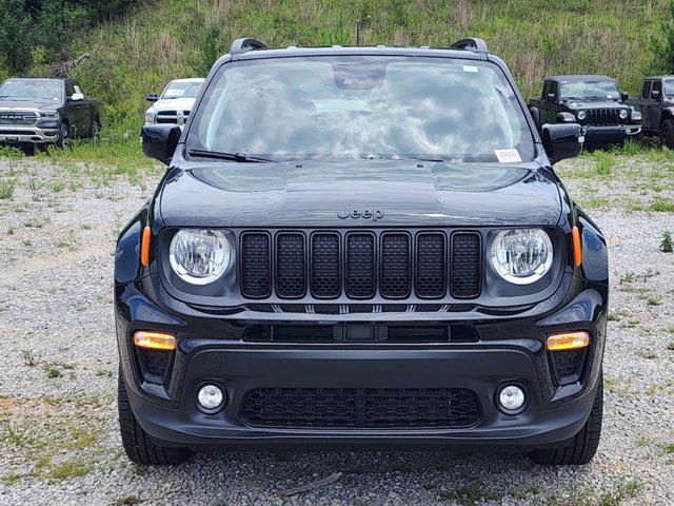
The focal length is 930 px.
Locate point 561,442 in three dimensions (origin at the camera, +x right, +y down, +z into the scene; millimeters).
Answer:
(822, 691, 3395)

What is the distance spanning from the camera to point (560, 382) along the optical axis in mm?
3248

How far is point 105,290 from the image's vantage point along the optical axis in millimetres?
7254

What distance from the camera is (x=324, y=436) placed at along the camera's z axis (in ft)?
10.5

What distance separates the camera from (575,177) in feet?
50.0

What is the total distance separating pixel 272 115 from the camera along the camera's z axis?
443 cm

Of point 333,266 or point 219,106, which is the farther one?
point 219,106

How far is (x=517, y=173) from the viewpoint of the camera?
387 centimetres

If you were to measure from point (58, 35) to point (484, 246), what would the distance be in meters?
34.9

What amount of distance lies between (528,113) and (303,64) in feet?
3.81

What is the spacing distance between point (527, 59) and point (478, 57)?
27330mm

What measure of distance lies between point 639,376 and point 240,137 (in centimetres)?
256

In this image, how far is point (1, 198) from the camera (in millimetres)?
12594

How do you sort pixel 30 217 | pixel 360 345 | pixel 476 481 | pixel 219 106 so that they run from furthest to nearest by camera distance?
pixel 30 217 > pixel 219 106 > pixel 476 481 > pixel 360 345

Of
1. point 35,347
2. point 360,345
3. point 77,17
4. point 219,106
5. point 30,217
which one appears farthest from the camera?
point 77,17

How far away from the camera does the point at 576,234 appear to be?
11.0 feet

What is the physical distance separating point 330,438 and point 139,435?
0.93m

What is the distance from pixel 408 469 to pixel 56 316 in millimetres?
3481

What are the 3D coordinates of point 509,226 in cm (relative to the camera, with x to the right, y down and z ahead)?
(60, -9, 322)

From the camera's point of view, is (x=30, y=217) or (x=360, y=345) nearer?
(x=360, y=345)

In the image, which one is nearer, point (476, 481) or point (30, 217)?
point (476, 481)

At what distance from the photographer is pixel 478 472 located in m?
3.83

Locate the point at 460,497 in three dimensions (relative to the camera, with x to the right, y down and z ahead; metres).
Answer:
(0.48, 0.95, 3.60)
